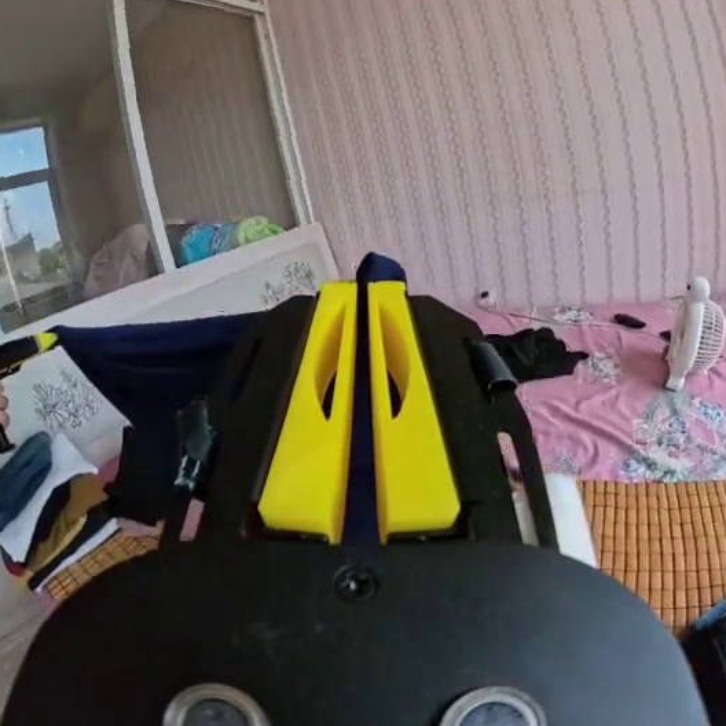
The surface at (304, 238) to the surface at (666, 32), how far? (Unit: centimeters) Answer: 212.1 cm.
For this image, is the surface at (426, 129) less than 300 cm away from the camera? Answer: Yes.
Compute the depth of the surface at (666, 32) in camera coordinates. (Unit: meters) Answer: 0.913 m.
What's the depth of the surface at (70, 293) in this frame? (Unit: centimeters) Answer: 124.2 cm.
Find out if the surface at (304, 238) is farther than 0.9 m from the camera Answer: Yes.
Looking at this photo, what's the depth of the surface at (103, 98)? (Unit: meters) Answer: 1.144 m.
